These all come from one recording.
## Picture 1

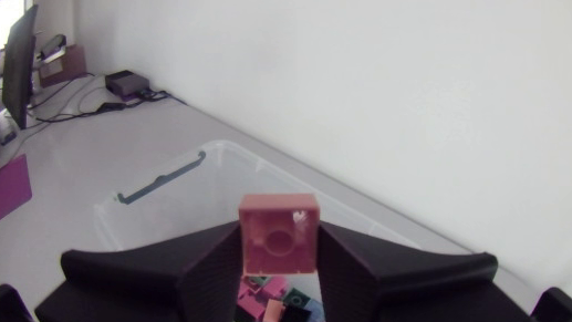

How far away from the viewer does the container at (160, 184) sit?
25.7 cm
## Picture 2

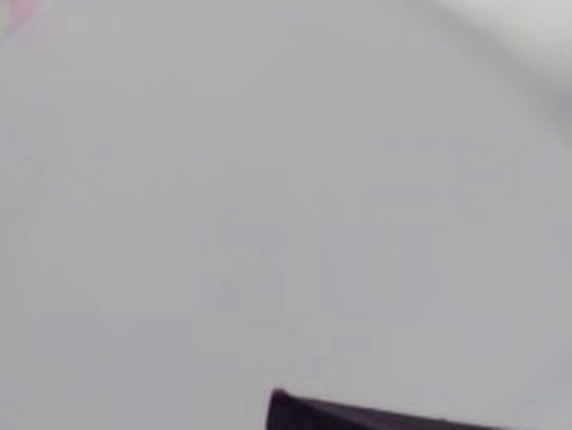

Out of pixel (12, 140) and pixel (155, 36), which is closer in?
pixel (12, 140)
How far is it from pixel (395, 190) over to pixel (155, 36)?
21.3 cm
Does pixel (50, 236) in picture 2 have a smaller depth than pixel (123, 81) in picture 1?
yes
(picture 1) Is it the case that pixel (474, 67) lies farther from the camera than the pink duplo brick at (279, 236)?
yes
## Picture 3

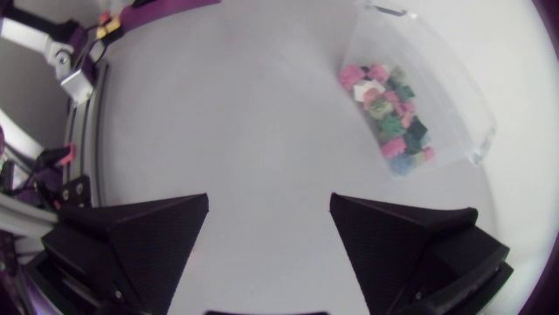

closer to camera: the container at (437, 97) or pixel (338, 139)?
the container at (437, 97)
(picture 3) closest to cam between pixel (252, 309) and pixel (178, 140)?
pixel (252, 309)
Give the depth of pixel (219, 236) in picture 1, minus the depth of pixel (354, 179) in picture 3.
-20.8 cm
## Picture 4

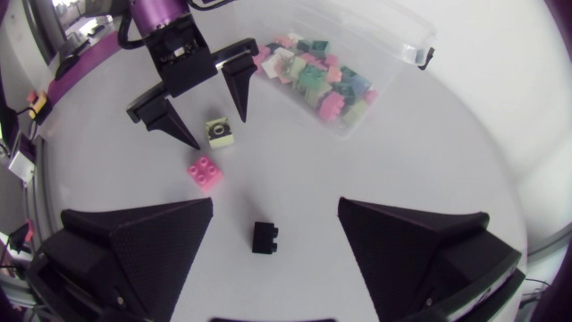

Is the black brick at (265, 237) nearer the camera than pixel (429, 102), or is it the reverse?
the black brick at (265, 237)
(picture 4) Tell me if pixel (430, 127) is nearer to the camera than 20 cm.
no
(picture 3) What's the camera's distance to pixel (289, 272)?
22.3 cm
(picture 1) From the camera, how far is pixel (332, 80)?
48.5 cm
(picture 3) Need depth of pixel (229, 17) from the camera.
42.4 cm
